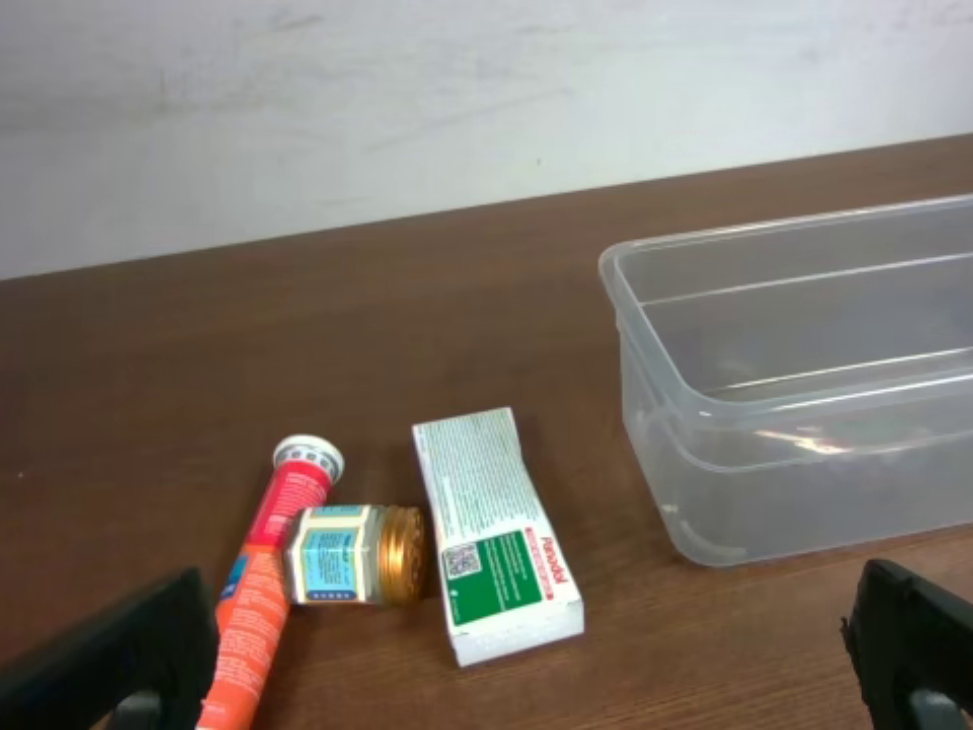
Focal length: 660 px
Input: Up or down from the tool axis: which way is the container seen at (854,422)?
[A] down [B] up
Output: A
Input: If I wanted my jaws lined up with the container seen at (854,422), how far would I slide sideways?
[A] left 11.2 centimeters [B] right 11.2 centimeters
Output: B
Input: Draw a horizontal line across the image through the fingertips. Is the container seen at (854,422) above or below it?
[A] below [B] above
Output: B
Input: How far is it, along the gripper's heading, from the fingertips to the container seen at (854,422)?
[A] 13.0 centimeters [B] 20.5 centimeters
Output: A
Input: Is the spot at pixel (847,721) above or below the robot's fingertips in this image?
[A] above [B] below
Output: B
